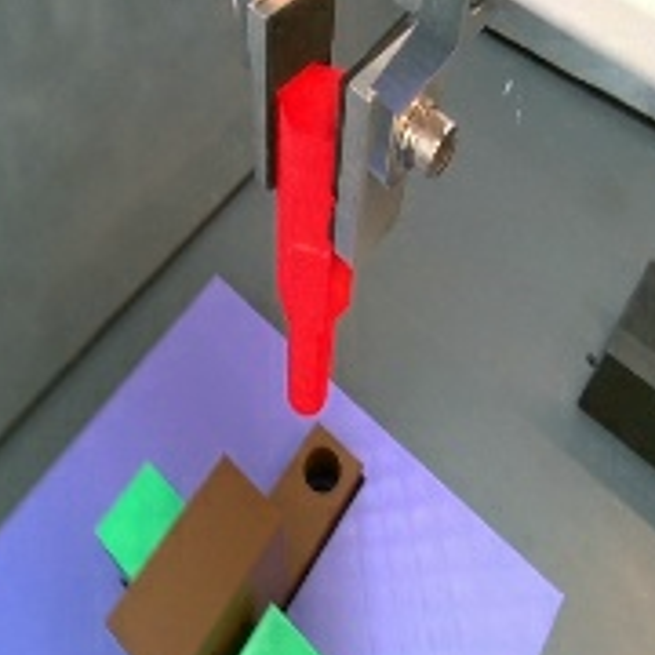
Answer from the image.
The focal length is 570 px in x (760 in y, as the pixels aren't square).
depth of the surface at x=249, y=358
About 328 mm.
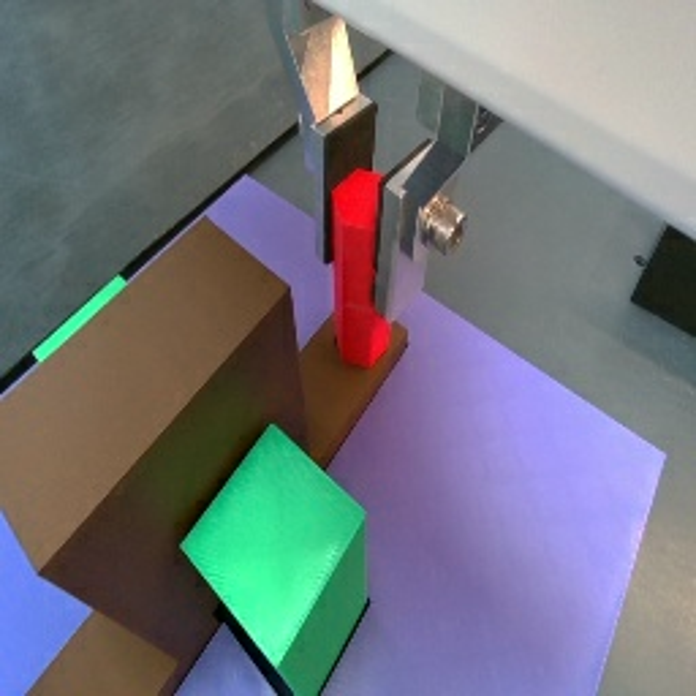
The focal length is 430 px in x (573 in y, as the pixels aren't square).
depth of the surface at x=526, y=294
About 268 mm.
